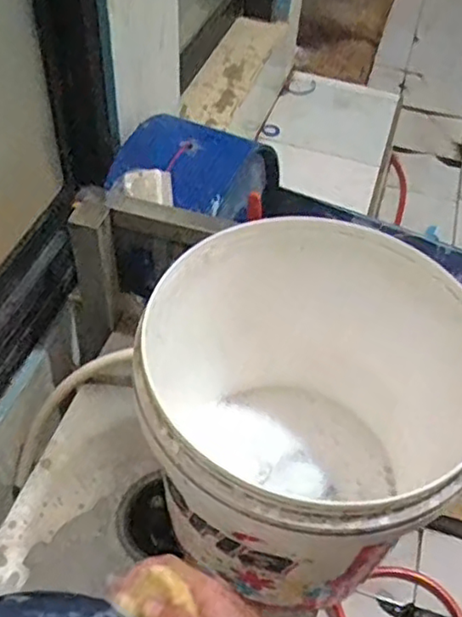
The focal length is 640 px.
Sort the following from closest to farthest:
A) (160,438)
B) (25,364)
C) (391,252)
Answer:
(160,438) < (391,252) < (25,364)

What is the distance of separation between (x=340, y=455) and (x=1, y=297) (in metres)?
0.501

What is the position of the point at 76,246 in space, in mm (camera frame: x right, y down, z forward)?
(-193, -78, 808)

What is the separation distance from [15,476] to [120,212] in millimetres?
431

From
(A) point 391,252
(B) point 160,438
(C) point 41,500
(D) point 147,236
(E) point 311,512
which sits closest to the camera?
(E) point 311,512

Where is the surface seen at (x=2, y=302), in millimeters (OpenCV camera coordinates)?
(-315, -7, 889)

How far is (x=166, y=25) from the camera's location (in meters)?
1.066

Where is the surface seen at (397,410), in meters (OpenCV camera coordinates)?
(0.194, 0.119, 0.748)

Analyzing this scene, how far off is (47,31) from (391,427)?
0.677 meters

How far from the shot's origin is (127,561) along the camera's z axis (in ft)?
2.354

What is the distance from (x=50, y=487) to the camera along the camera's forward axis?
2.529ft

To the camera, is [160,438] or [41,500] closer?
[160,438]

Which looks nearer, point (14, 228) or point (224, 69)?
point (14, 228)

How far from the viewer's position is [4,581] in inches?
27.40

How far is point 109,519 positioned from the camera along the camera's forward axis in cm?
74.6

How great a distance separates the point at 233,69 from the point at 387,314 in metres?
1.318

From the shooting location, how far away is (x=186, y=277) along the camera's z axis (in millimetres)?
639

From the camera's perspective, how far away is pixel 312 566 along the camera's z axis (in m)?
0.550

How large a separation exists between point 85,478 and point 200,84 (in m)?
1.267

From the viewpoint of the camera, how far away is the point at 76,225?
787 millimetres

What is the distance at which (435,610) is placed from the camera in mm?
1378

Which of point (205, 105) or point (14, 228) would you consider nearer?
point (14, 228)

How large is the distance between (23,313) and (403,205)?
1.780m
